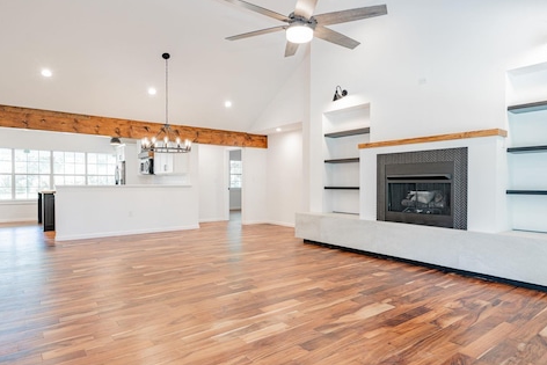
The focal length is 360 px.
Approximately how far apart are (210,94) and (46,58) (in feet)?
9.17

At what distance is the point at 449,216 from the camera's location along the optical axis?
4204mm

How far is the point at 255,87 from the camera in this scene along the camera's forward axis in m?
7.74

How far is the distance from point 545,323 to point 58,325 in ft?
11.8

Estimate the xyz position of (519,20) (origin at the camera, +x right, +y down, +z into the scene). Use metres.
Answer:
(2.65, -1.74, 3.78)

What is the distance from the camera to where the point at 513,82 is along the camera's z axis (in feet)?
13.0

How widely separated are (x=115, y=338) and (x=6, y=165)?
1023cm

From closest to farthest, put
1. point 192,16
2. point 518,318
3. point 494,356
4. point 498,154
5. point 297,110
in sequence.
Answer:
point 494,356
point 518,318
point 498,154
point 192,16
point 297,110

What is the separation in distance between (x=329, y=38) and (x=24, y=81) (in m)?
5.40

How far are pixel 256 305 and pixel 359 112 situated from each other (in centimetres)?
388

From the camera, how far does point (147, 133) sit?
7.94 meters

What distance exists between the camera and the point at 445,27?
4462mm

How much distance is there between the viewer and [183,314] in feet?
9.55

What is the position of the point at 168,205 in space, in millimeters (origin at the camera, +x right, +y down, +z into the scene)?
(-2304, 520, 8190)

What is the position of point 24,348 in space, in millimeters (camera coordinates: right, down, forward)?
(-1565, 1050, 2372)

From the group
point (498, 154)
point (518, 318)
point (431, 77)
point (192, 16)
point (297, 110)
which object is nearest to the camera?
point (518, 318)

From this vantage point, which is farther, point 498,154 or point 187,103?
point 187,103

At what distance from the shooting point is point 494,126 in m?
3.97

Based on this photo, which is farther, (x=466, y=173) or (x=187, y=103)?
(x=187, y=103)

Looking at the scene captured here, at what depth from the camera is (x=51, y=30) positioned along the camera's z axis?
17.8 ft

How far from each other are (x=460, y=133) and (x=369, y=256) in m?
2.07

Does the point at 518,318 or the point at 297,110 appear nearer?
the point at 518,318

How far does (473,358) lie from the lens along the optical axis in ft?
6.76
